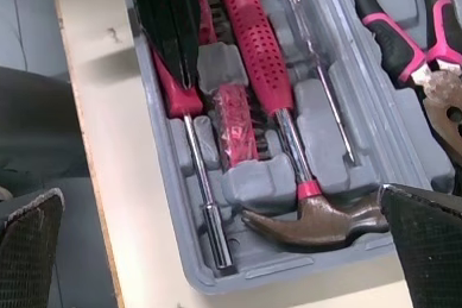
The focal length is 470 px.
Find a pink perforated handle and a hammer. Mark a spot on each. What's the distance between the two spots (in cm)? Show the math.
Pink perforated handle: at (257, 42), depth ≈ 27.5 cm
Hammer: at (323, 224), depth ≈ 23.8 cm
Gap across the image ≈ 10.7 cm
Depth gap = 27.5 - 23.8 = 3.7 cm
Straight-line distance = sqrt(gap across the image^2 + depth gap^2) = sqrt(10.7^2 + 3.7^2) = 11.3 cm
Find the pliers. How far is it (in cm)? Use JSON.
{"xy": [434, 71], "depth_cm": 26.5}
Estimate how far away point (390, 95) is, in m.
0.257
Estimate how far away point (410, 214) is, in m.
0.092
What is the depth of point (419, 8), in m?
0.279
